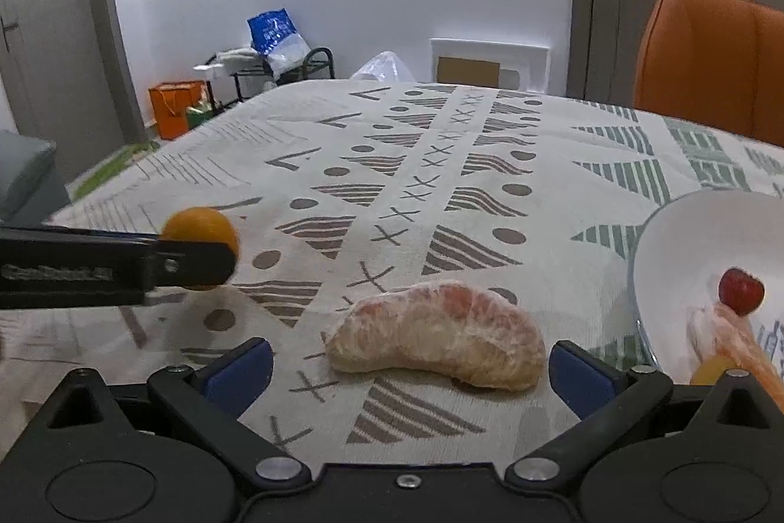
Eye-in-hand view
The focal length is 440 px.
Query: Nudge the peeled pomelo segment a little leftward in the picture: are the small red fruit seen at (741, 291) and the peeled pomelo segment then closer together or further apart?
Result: Further apart
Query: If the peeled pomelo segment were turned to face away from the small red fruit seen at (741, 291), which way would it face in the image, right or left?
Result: Left
